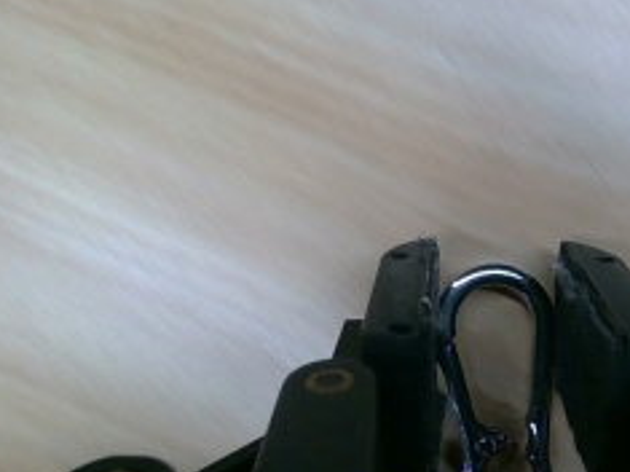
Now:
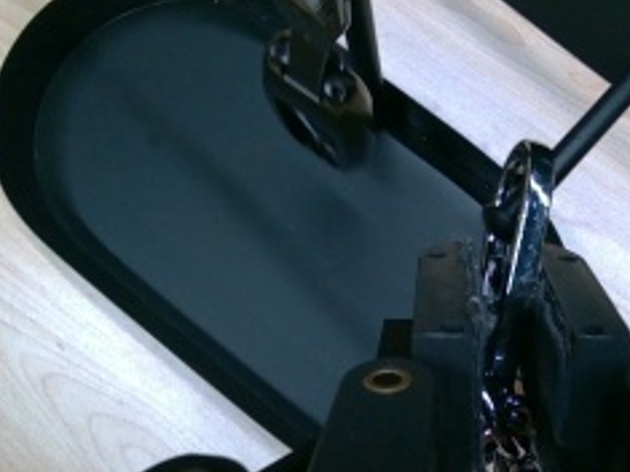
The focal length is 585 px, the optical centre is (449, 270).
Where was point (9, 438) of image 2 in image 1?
out of view
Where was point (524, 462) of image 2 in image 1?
on the gripper
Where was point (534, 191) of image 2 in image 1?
moved
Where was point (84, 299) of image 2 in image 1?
out of view
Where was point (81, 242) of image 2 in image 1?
out of view
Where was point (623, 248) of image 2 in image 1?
out of view
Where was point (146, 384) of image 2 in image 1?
out of view
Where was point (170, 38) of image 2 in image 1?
out of view
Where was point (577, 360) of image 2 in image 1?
on the gripper
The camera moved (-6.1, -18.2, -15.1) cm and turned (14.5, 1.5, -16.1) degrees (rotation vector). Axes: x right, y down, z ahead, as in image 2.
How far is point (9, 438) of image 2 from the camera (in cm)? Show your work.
In image 1: out of view, so can't triangulate
Depth ≈ 27.0 cm
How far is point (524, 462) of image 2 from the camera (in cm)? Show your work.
In image 1: it moves with the camera, so can't triangulate
Depth ≈ 9.0 cm
